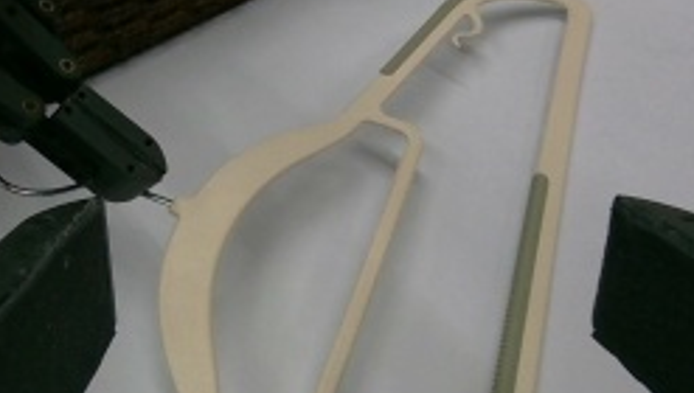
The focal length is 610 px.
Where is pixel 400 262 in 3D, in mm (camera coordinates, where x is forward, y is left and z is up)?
(229, -19, -24)

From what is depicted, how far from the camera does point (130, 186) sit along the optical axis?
203 millimetres

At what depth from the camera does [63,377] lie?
79 mm

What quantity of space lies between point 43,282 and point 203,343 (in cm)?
13.5

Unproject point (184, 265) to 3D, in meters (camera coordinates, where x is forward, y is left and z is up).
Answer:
(0.219, 0.060, -0.025)

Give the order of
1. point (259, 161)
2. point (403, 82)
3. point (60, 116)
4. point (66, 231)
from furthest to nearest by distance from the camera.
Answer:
point (403, 82) → point (259, 161) → point (60, 116) → point (66, 231)

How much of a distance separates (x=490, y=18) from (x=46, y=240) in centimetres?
29.7

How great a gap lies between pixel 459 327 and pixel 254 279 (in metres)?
0.076

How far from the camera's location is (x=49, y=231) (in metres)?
0.082

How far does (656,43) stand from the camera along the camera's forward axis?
0.307 metres

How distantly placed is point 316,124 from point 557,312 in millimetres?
134

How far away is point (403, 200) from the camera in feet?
0.821

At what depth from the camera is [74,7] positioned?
0.980 ft

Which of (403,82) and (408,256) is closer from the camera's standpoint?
(408,256)

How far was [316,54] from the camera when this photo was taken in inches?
12.82

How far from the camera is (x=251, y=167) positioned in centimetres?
25.0

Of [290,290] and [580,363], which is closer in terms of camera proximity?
[580,363]

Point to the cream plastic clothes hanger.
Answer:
(310, 276)
